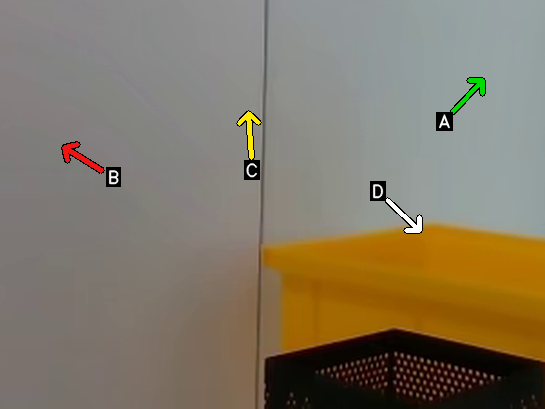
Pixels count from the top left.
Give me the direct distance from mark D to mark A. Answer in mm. About 183 mm
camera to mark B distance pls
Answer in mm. About 498 mm
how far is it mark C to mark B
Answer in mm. About 122 mm
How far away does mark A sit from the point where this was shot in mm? About 759 mm
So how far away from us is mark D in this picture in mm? About 619 mm
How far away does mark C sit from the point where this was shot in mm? About 586 mm
